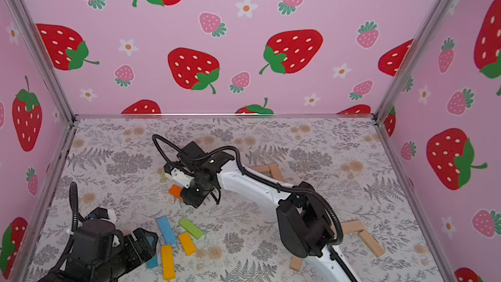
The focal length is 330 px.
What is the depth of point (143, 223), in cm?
96.0
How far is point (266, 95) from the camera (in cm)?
119.8
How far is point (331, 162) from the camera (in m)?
1.100
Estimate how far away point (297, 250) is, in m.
0.638
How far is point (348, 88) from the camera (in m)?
1.170
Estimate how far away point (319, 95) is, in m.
1.206
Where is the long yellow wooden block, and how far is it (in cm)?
(167, 252), 89.8 cm
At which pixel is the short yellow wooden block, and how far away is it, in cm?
(190, 248), 90.4 cm
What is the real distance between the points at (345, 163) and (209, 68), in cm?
56.1
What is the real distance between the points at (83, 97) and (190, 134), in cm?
41.2
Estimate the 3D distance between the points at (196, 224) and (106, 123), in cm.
53.4
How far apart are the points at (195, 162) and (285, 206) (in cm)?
27.9
